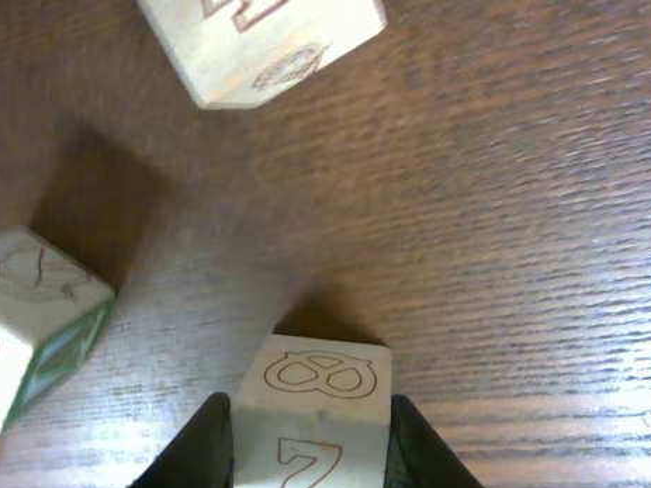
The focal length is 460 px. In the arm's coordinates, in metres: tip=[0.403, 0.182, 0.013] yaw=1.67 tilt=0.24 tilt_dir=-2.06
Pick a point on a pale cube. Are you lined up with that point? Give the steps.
Pale cube: at (312, 405)
Spot straight below the gripper: (305, 419)
Error right in the picture ≈ 0.003 m
Error up in the picture ≈ 0.010 m
Picture right, in the arm's axes = (cos(yaw), sin(yaw)) = (cos(1.67), sin(1.67)) = (-0.099, 0.995)
Picture up, in the arm's axes = (-sin(yaw), cos(yaw)) = (-0.995, -0.099)
Move = error right · picture right + error up · picture up = 0.003 · (-0.099, 0.995) + 0.010 · (-0.995, -0.099) = (-0.010, 0.002) m
Target = tip + move = (0.403, 0.182) + (-0.010, 0.002) = (0.393, 0.184) m
Length of the move = √((-0.010)² + 0.002²) = 0.010 m
Lined up (within 0.02 m)? 0.010 < 0.02, so yes
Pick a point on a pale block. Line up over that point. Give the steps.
Pale block: at (6, 310)
Spot straight below the gripper: (305, 419)
Error right in the picture ≈ -0.063 m
Error up in the picture ≈ 0.021 m
Picture right, in the arm's axes = (cos(yaw), sin(yaw)) = (cos(1.67), sin(1.67)) = (-0.099, 0.995)
Picture up, in the arm's axes = (-sin(yaw), cos(yaw)) = (-0.995, -0.099)
Move = error right · picture right + error up · picture up = -0.063 · (-0.099, 0.995) + 0.021 · (-0.995, -0.099) = (-0.015, -0.065) m
Target = tip + move = (0.403, 0.182) + (-0.015, -0.065) = (0.388, 0.117) m
Length of the move = √((-0.015)² + (-0.065)²) = 0.067 m
Lined up to begin with (within 0.02 m)? 0.067 ≥ 0.02, so no
